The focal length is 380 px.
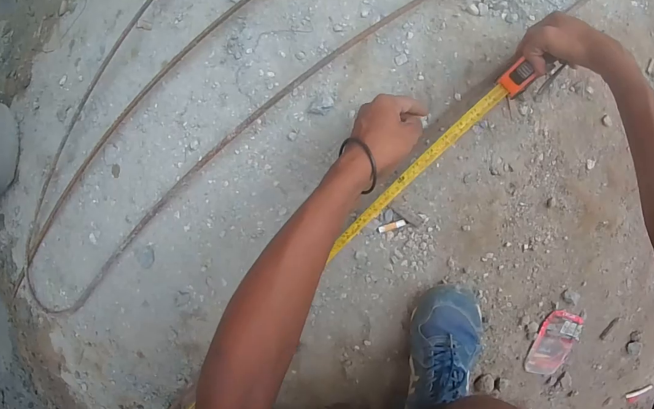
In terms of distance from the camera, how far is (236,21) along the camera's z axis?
467 mm

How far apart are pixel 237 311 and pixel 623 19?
65.9 centimetres

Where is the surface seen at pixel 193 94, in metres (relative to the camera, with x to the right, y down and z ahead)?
(-0.193, -0.148, 0.488)

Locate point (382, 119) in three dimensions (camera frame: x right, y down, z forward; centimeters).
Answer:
(5.4, -8.7, 37.6)

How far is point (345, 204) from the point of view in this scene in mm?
346

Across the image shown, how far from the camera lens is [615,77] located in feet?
0.890

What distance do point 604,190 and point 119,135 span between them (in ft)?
2.428

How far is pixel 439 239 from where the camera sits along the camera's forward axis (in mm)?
504

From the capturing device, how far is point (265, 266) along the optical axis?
298mm

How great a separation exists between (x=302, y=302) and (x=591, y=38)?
0.374m

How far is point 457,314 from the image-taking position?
1.500 feet

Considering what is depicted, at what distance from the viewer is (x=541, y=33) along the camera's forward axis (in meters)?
0.321

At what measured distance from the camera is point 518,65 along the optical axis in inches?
14.62

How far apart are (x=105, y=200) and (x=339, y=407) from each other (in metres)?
0.493

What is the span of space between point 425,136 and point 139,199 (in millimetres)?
412

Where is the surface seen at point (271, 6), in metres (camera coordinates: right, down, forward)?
(-0.091, -0.265, 0.462)

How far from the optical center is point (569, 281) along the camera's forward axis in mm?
499

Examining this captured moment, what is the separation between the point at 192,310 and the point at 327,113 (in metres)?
0.355
